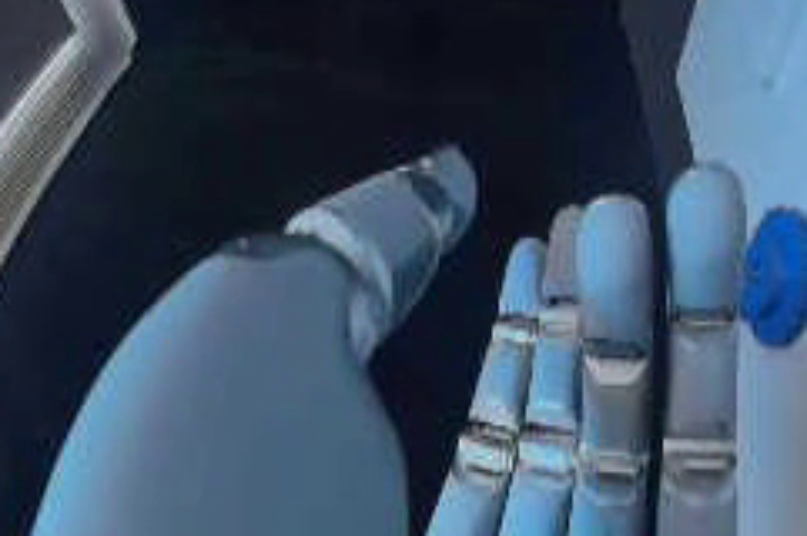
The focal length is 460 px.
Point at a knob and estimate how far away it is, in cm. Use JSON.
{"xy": [778, 276], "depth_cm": 17.6}
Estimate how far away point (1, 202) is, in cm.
117.5
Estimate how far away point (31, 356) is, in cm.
102.6
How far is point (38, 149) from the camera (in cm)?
127.2
